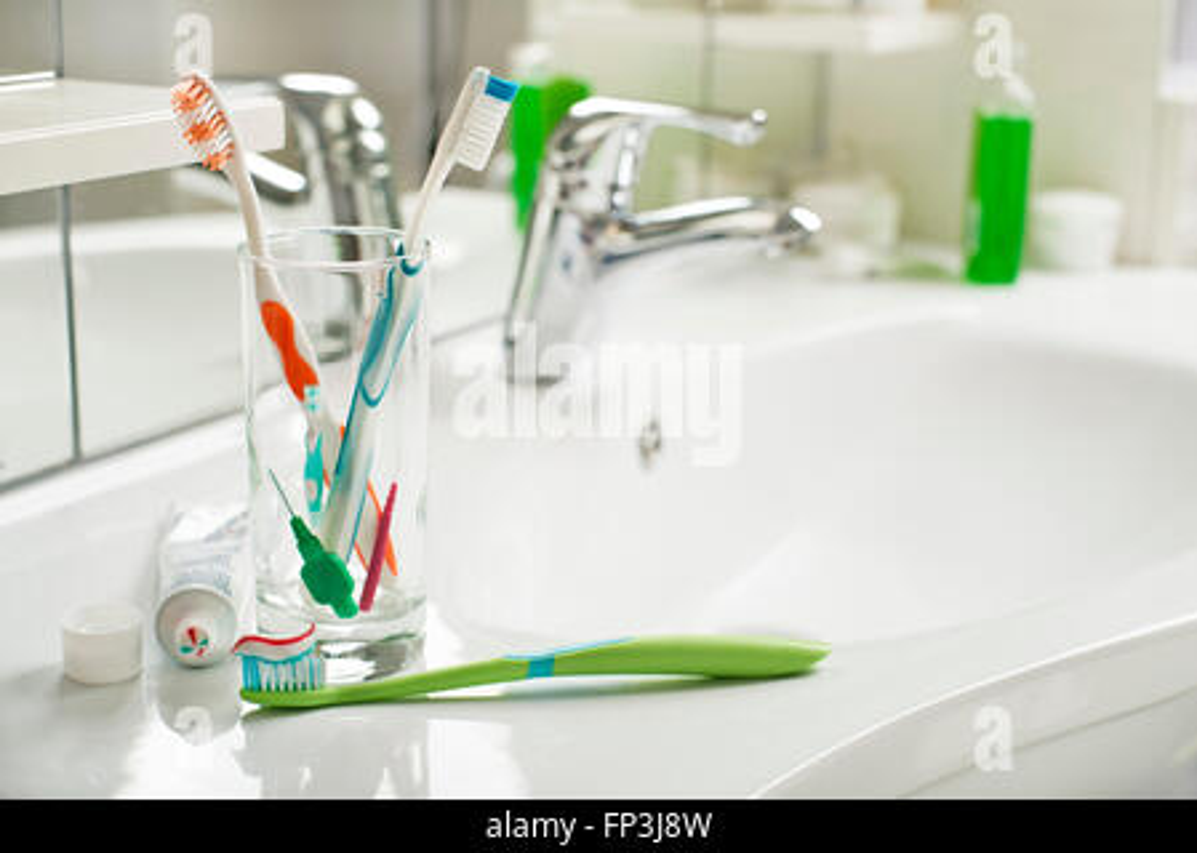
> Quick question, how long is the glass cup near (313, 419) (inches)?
roughly 5.7 inches
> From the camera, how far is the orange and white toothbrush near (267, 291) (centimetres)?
roughly 76.6 centimetres
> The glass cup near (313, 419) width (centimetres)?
roughly 5.7 centimetres
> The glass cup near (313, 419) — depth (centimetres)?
roughly 77.7 centimetres
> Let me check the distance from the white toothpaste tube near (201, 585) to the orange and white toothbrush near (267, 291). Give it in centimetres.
roughly 10.1 centimetres
